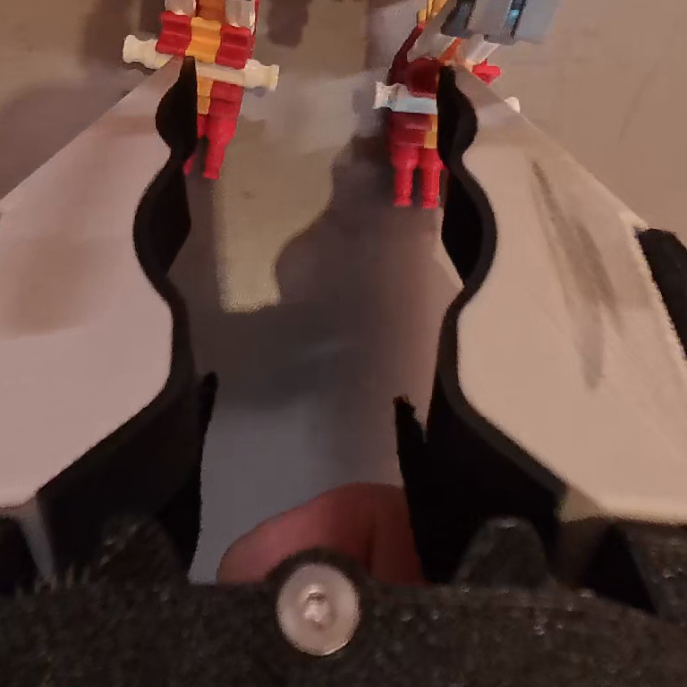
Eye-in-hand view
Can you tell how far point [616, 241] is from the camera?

92 mm.

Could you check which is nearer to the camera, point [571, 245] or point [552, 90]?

Point [571, 245].

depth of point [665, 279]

87 mm.

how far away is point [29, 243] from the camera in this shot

88 mm.

